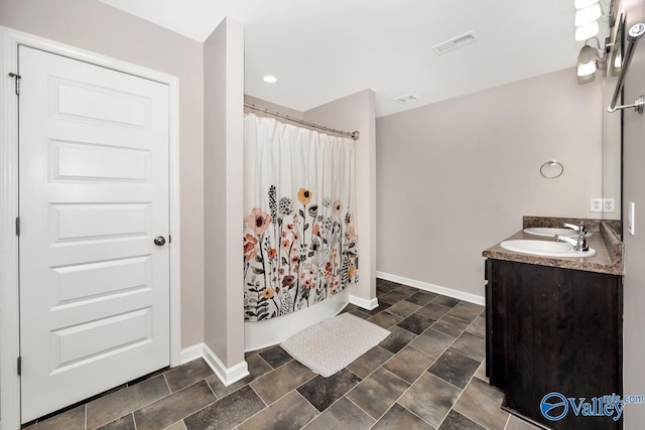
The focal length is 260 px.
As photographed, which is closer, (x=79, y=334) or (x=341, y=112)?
(x=79, y=334)

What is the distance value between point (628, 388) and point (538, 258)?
578 millimetres

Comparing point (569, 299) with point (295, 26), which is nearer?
point (569, 299)

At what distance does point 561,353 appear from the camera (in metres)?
1.33

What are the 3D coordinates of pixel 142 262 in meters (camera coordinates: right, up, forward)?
(-1.21, -0.32, 1.75)

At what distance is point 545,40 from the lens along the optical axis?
1.98 m

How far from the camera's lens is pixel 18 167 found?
1.37 m

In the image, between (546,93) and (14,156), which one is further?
(546,93)

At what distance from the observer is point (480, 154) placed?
2932 mm

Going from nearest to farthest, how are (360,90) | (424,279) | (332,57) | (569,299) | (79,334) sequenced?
1. (569,299)
2. (79,334)
3. (332,57)
4. (360,90)
5. (424,279)

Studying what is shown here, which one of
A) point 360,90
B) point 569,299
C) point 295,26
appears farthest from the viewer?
point 360,90

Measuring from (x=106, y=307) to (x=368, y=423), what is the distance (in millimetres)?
1710

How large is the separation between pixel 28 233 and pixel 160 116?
988 mm

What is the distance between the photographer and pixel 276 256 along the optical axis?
7.40 feet

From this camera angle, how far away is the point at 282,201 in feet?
7.57

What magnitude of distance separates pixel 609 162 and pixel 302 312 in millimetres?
2669

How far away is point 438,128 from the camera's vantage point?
3.22 m

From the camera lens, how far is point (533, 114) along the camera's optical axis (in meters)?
2.58

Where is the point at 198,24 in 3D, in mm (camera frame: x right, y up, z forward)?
(-848, 1298, 1776)

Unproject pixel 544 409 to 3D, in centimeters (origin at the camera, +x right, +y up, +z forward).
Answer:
(118, -104, 139)

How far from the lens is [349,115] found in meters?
3.03

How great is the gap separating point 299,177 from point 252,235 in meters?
0.71

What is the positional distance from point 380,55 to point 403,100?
3.54 feet
